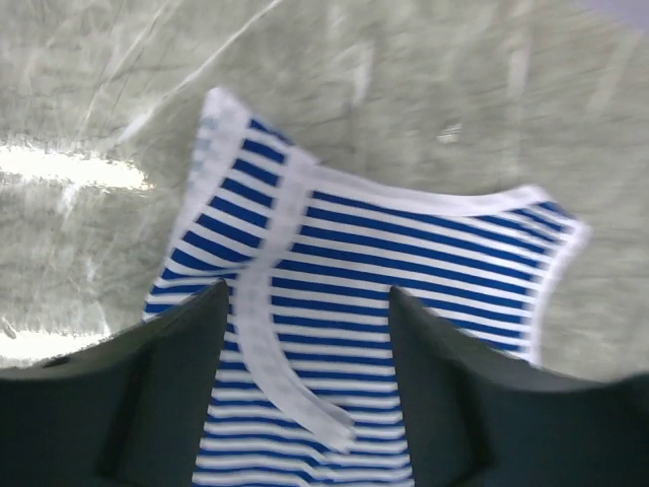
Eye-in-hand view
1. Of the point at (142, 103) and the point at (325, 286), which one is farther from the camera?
point at (325, 286)
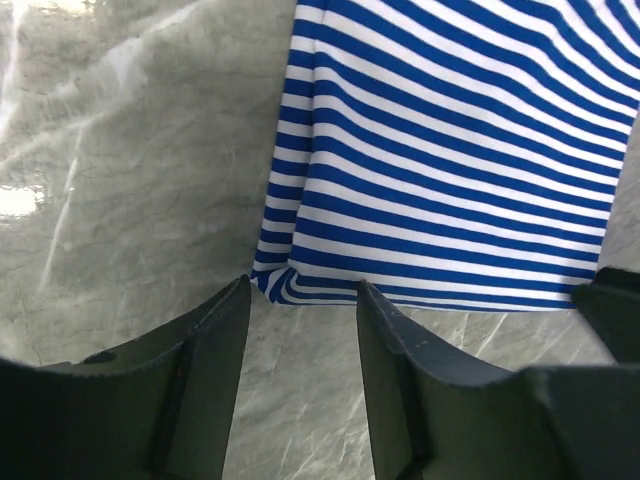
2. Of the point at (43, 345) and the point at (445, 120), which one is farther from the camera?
point at (445, 120)
